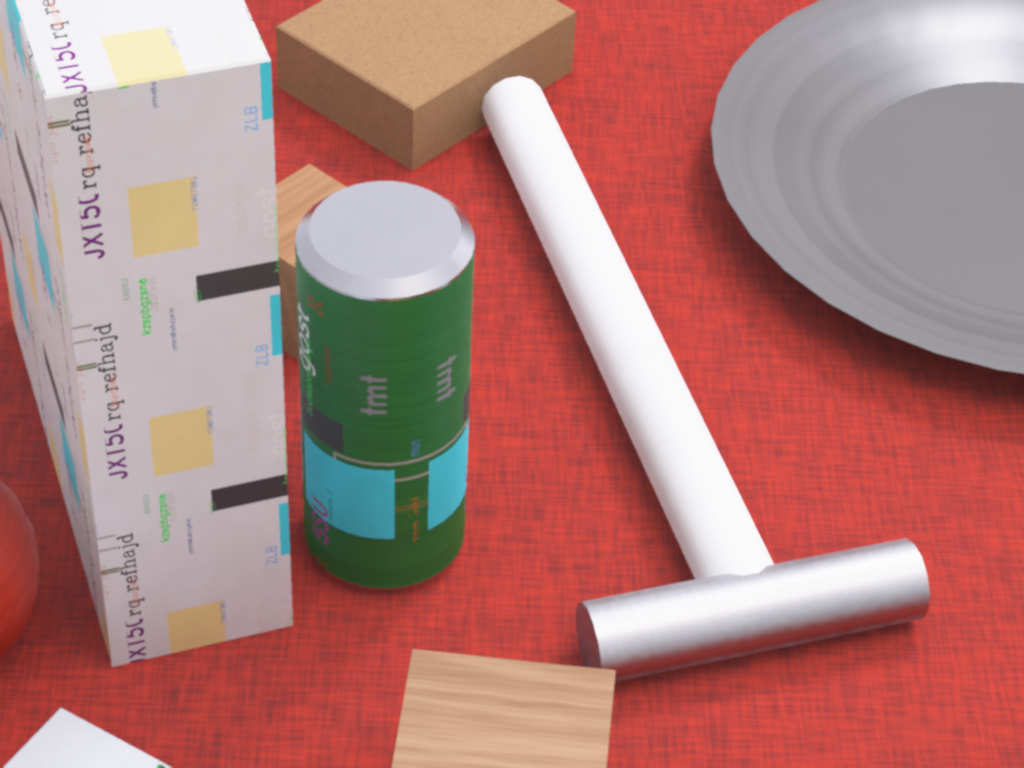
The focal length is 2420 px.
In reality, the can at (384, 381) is 52 mm wide.
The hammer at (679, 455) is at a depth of 804 mm.
